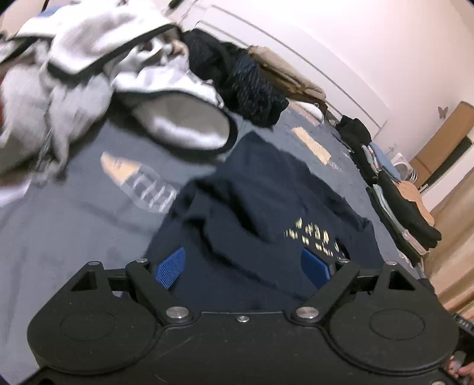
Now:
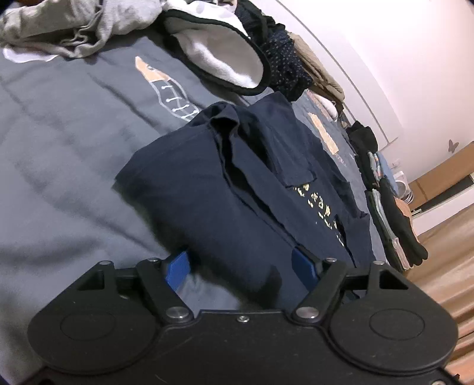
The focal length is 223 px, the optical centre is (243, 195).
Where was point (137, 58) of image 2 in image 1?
[102, 157]
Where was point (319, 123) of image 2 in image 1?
[306, 135]
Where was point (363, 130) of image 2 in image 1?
[352, 123]
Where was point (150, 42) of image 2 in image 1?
[111, 128]
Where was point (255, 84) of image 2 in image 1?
[224, 141]
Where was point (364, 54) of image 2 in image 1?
[334, 47]
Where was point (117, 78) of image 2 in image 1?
[90, 192]
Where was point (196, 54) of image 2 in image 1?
[158, 132]
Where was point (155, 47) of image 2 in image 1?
[117, 133]
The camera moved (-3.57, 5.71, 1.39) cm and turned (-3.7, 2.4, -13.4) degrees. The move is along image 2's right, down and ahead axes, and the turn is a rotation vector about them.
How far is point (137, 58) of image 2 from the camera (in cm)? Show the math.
In image 1: (102, 157)
Lens distortion: too large to triangulate
Estimated depth ≈ 19.1 cm
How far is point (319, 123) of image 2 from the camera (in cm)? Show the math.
In image 1: (306, 135)
Lens distortion: too large to triangulate
Estimated depth ≈ 84.9 cm
